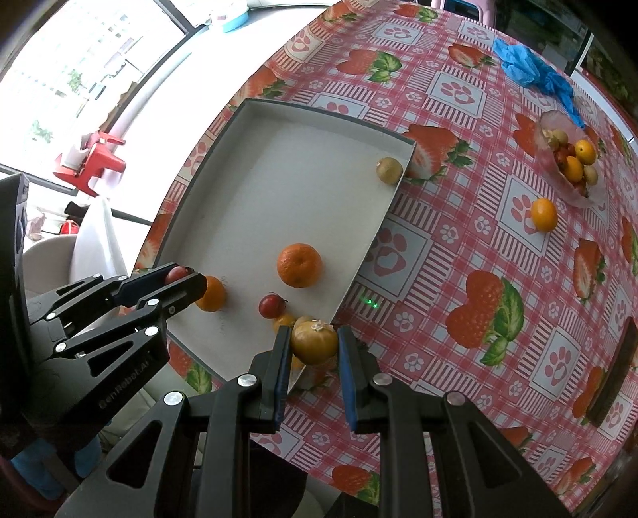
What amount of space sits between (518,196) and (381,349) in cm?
23.4

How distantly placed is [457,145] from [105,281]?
362 millimetres

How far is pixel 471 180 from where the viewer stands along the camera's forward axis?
0.701ft

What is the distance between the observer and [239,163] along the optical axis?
0.279 metres

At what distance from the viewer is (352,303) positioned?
235 millimetres

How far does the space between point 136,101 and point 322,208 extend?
90.06 inches

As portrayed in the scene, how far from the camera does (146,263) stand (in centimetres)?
28.5

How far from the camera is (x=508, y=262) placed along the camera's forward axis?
7.75 inches

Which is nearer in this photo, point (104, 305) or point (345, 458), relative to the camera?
point (104, 305)

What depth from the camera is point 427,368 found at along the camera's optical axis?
210 mm

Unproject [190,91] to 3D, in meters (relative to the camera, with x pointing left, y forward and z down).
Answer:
(0.854, 1.191, -1.251)

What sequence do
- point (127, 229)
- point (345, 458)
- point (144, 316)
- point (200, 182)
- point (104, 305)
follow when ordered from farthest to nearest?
1. point (127, 229)
2. point (200, 182)
3. point (345, 458)
4. point (104, 305)
5. point (144, 316)

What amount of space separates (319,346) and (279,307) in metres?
0.128

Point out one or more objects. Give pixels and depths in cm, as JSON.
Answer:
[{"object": "tabletop", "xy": [458, 247], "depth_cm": 21.3}, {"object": "yellowish fruit", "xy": [314, 342], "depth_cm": 11.0}]

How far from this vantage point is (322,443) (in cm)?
22.6

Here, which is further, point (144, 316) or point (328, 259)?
point (328, 259)

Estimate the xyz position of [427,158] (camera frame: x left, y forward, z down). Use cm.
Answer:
(-12.5, 22.9, -12.4)

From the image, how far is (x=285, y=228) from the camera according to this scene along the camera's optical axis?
10.09 inches
